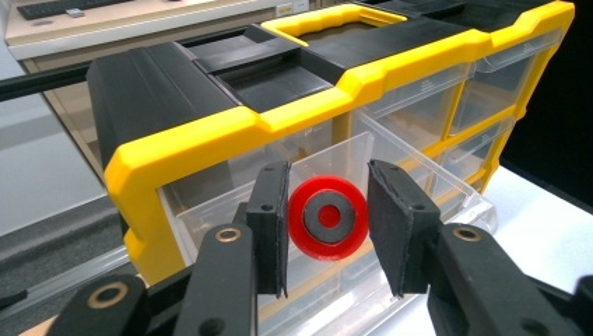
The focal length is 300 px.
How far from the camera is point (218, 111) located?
0.497 ft

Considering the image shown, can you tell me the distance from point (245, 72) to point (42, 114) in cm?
125.9

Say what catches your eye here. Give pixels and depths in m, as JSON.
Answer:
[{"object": "red disc", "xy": [326, 217], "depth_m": 0.090}]

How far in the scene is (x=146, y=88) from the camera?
174 millimetres

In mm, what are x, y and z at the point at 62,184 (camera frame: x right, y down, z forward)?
(-974, 66, 1249)

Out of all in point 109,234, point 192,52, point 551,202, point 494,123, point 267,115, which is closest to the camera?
point 267,115

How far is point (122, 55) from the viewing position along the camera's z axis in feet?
0.73

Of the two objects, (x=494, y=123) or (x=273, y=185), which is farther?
(x=494, y=123)

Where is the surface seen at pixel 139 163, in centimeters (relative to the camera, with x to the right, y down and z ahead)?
(-6.6, -0.2, 12.6)

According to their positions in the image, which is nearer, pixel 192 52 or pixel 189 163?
pixel 189 163

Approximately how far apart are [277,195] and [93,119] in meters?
1.38

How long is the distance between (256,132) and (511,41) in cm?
23.0

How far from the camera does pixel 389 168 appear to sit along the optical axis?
9.8 cm

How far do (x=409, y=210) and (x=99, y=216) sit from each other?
1.60m

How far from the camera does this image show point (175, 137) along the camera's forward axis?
0.14 metres

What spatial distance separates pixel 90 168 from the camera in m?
1.28

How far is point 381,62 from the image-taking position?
189mm

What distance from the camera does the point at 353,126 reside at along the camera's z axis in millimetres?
192
